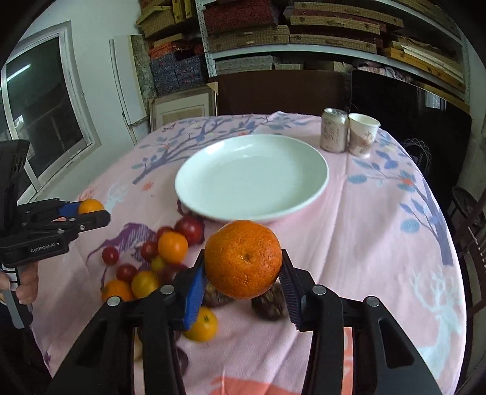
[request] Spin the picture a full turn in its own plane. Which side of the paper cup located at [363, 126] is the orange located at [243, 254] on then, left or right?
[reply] left
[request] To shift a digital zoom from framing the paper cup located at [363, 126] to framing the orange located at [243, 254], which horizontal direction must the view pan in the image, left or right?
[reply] left
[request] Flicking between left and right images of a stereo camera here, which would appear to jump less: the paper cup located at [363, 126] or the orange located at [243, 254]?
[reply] the paper cup
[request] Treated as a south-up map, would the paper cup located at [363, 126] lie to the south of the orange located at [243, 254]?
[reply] yes
